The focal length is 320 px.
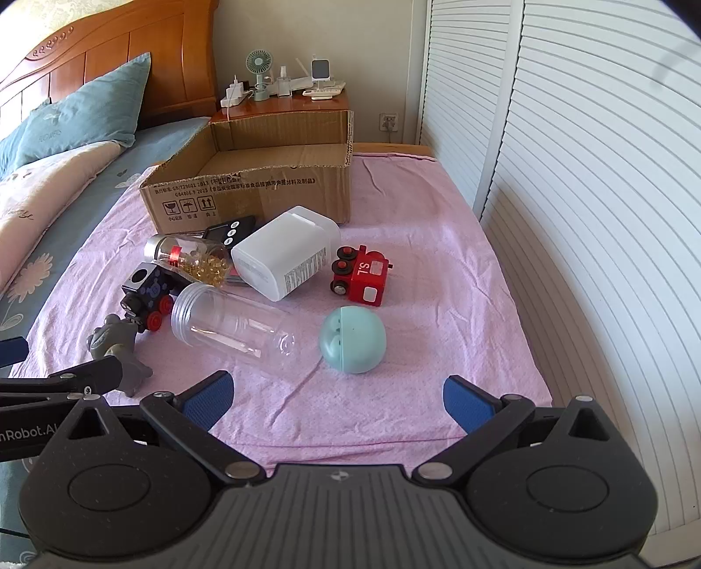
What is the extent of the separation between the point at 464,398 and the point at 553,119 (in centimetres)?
53.4

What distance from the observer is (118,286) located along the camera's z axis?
12.55 inches

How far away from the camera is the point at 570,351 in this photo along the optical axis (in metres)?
0.42

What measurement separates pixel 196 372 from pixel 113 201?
0.65 meters

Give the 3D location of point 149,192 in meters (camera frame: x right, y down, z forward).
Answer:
(-0.224, -0.128, 0.322)

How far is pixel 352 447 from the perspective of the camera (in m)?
0.20

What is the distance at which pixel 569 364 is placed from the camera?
42.1 centimetres

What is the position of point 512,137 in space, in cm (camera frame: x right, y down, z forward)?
(34.8, -33.1, 53.0)

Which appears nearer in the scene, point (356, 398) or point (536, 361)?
point (356, 398)

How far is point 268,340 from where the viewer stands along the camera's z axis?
0.737 feet

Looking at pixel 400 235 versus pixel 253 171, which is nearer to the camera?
pixel 253 171

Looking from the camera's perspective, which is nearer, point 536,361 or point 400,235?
point 400,235

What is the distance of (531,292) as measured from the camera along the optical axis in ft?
1.78

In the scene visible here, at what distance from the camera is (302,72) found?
1108mm

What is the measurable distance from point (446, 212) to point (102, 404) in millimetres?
395

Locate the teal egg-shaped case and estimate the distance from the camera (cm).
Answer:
(352, 339), 24.2 cm

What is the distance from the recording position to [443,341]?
10.34 inches

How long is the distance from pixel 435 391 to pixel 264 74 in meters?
1.27

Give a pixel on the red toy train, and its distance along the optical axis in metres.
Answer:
(361, 280), 0.275 metres

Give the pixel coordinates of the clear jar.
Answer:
(232, 326)
